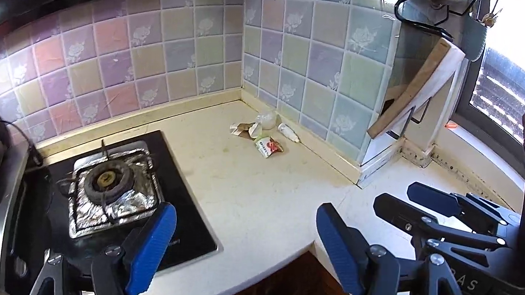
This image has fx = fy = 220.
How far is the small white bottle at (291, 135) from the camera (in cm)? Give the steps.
Real span ≈ 8.2 cm
Edges: (278, 124), (300, 142)
Span in the image = √((300 − 278)² + (142 − 124)²) = 28 px
Depth = focal length × real span / span in the image = 220 × 8.2 / 28 = 64.4 cm
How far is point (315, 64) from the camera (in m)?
0.497
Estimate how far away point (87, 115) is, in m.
0.571
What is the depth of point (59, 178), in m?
0.436
